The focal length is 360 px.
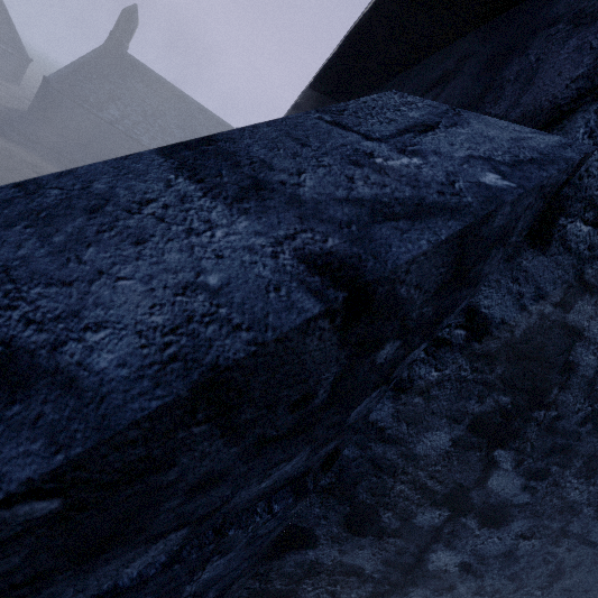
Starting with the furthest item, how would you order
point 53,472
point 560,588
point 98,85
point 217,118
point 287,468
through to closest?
point 217,118 → point 98,85 → point 560,588 → point 287,468 → point 53,472

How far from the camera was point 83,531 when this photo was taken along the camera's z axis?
0.47m

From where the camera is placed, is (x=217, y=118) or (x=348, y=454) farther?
(x=217, y=118)

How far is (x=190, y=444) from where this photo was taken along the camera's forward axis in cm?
50

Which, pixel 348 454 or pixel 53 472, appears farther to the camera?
pixel 348 454

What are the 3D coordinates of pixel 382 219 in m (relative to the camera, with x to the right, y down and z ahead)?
(0.15, -0.15, 0.64)

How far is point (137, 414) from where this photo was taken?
1.25 feet

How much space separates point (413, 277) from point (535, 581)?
189 centimetres

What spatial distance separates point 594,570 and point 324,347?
7.00ft

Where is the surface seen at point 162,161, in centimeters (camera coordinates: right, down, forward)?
(-31, -32, 83)

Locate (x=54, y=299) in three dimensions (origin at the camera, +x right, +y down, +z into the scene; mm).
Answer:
(-334, -1, 506)

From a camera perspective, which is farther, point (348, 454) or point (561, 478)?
point (561, 478)

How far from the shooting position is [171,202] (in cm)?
69

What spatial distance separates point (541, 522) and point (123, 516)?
173 centimetres

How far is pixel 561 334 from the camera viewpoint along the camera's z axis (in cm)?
119

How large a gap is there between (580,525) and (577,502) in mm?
158

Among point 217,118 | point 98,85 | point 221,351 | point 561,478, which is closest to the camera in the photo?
point 221,351

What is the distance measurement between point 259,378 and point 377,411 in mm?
775

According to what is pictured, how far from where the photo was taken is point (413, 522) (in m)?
1.37

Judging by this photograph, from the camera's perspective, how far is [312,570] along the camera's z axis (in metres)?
1.36

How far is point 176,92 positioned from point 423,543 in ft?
142

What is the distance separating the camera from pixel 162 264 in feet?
1.82

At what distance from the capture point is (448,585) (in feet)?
5.06
